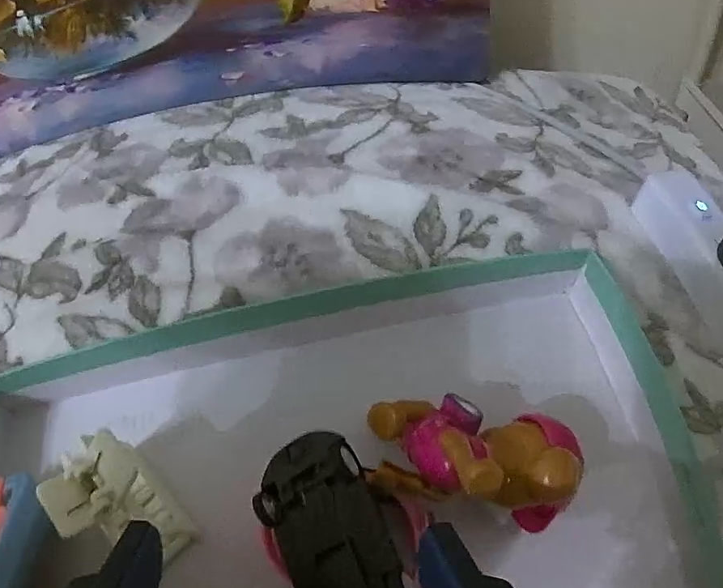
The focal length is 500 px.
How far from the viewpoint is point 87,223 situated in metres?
0.27

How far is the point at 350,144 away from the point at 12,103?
0.27 metres

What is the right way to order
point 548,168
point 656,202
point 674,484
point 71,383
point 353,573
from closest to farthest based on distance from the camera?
point 353,573
point 674,484
point 71,383
point 656,202
point 548,168

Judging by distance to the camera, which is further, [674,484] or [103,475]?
[674,484]

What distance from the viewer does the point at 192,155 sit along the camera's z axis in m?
0.30

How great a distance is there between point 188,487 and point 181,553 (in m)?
0.03

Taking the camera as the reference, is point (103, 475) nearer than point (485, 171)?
Yes

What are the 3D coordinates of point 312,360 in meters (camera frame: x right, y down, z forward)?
(-0.021, 0.028, 0.210)

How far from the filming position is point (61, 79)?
0.31m

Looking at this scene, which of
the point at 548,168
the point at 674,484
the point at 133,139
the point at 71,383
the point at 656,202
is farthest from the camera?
the point at 133,139

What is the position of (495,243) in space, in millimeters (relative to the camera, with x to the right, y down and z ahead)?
(69, -28, 252)

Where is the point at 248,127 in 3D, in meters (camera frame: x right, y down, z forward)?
(-0.072, -0.115, 0.319)

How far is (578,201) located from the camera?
0.915ft

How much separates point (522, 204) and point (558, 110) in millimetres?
129

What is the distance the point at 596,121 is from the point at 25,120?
439 mm

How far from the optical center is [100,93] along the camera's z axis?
32.2cm

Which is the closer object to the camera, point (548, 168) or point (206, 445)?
point (206, 445)

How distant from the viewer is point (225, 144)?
0.31m

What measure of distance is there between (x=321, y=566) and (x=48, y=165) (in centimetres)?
34.2

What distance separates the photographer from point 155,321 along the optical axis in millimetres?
223

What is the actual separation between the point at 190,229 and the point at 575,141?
0.26m

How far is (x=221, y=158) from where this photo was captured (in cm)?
29.9

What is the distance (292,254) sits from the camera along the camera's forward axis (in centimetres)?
24.8
